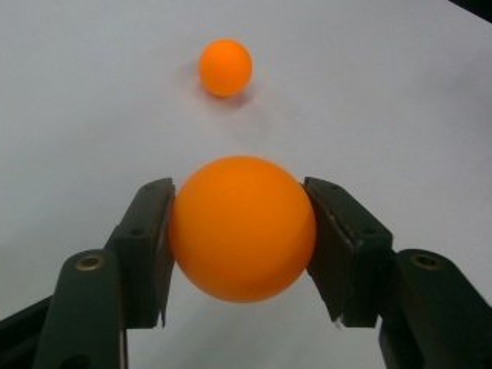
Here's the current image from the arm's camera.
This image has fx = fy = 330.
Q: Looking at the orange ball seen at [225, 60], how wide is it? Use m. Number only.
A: 0.037
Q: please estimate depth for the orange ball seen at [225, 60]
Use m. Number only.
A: 0.229
